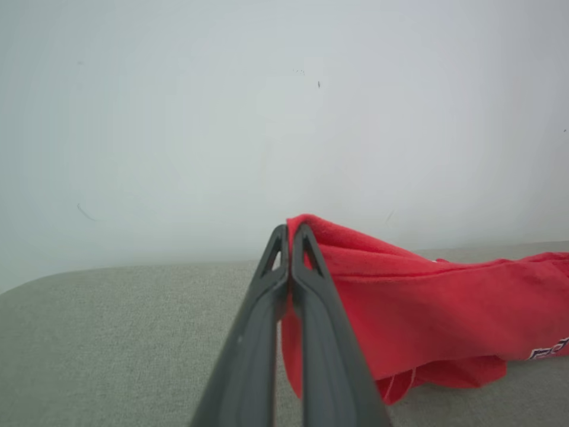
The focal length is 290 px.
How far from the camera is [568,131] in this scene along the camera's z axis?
574 millimetres

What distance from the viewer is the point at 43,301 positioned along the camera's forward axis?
1.024 ft

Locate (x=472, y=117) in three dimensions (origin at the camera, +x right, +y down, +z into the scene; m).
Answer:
(0.349, -0.179, 0.527)

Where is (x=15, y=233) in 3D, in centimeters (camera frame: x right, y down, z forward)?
(-44.9, 3.4, 45.9)

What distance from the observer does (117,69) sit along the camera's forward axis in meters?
0.40

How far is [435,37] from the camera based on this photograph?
0.46 meters

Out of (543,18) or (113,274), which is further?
(543,18)

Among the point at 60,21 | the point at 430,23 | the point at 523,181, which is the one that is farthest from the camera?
the point at 523,181

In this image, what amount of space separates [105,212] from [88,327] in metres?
0.25

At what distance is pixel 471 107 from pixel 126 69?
58.2 cm

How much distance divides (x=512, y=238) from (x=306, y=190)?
1.714 ft

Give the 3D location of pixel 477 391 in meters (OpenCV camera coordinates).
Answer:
(0.159, 0.147, 0.234)

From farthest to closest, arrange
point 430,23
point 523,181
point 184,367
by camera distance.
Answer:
1. point 523,181
2. point 430,23
3. point 184,367

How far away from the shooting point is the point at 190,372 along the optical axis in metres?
0.24

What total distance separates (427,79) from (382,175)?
180mm

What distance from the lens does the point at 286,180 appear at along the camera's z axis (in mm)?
509

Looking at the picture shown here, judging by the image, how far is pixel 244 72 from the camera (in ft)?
1.41

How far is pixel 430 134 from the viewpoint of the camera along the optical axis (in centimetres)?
52.6

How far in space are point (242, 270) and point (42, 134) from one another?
361 millimetres

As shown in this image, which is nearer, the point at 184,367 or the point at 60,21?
the point at 184,367

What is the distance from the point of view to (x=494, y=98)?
0.52 metres

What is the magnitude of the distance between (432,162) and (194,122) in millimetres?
440

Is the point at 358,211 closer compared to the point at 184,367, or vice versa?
the point at 184,367
